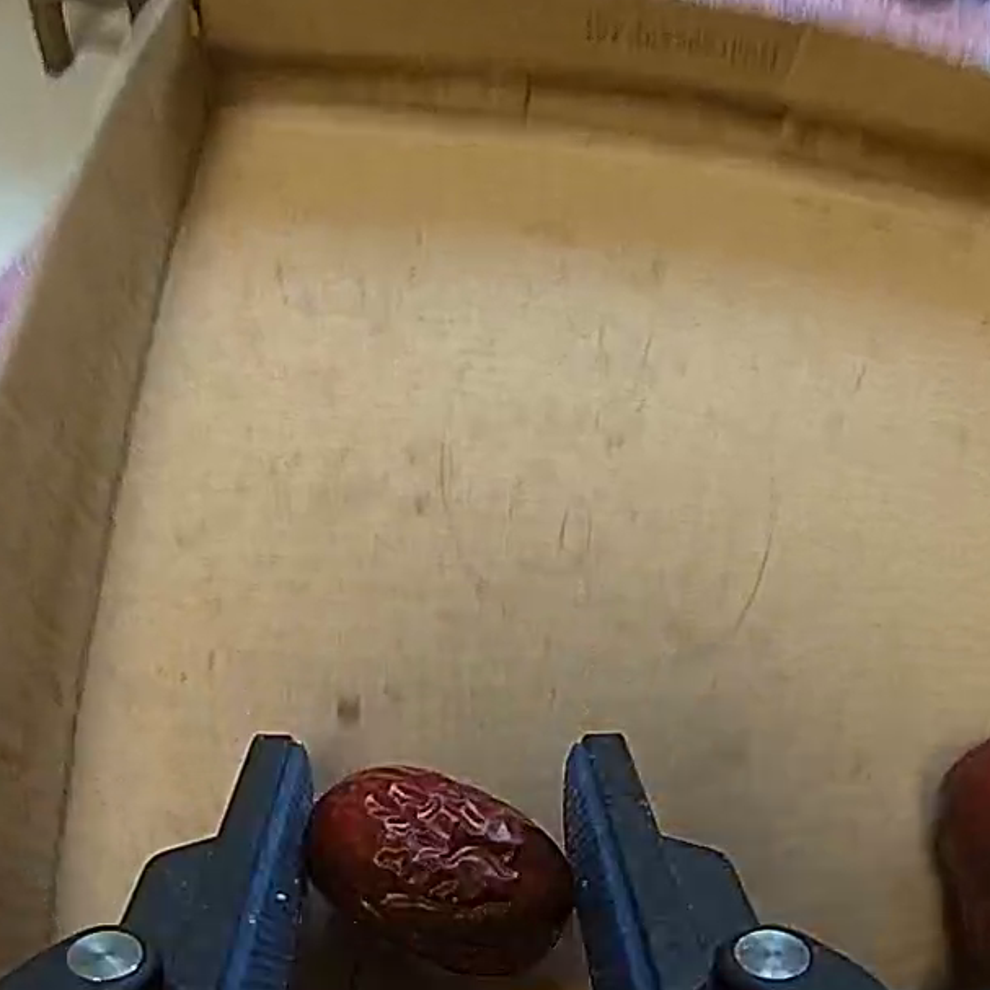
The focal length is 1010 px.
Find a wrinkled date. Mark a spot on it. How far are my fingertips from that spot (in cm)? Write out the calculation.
Where the fingertips would meet: at (433, 769), depth ≈ 13.1 cm
Wrinkled date: at (424, 860), depth ≈ 10.6 cm
Forward = object depth - fingertip depth = 10.6 - 13.1 = -2.5 cm
Right of the fingertips ≈ -0.1 cm
Down from the fingertips ≈ 0.4 cm
Total distance = sqrt(forward^2 + right^2 + down^2) = sqrt((-2.5)^2 + (-0.1)^2 + 0.4^2) = 2.5 cm
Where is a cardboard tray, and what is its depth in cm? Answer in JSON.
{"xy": [488, 374], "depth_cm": 16.9}
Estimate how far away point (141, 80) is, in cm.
15.7
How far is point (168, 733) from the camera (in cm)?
13.2
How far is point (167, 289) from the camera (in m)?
0.173
